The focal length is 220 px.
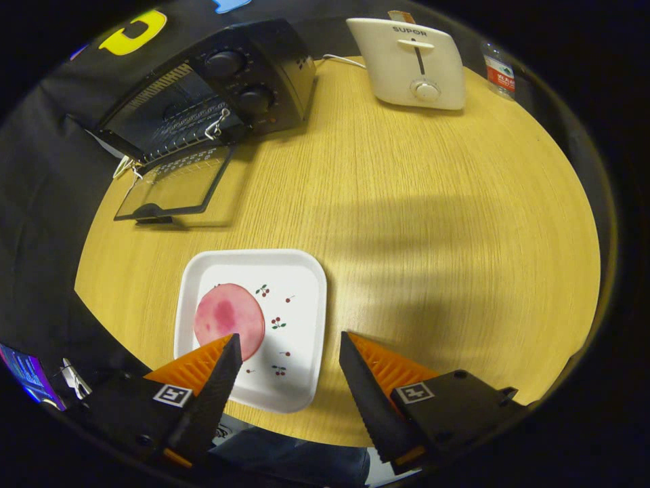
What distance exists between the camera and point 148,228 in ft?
0.91

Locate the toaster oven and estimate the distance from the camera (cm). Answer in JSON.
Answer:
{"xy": [233, 95], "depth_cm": 16.7}

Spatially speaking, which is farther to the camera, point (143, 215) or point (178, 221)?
point (178, 221)

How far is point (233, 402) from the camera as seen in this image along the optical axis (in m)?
0.16

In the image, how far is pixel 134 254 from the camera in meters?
0.27

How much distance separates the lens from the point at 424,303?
0.486ft

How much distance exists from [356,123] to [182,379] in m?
0.29

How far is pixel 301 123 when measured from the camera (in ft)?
0.72

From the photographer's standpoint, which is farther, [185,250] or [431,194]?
[185,250]

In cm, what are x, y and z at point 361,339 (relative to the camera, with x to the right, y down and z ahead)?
(2.6, 7.1, 13.1)

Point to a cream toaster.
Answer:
(409, 65)

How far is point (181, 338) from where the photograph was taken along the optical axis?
0.17 meters

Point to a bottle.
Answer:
(499, 74)

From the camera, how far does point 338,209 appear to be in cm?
18.9

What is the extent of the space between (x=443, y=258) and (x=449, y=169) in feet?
0.31

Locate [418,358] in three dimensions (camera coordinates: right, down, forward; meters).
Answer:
(0.075, 0.096, 0.136)

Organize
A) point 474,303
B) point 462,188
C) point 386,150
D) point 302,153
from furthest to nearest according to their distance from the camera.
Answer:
point 302,153
point 386,150
point 462,188
point 474,303

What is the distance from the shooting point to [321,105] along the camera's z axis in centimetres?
24.5

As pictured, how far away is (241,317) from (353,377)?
0.11 meters

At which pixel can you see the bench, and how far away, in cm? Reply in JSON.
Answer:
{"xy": [429, 224], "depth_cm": 16.3}

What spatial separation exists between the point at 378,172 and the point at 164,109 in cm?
45.7

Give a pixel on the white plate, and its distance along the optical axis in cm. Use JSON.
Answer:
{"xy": [298, 272], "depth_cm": 17.9}
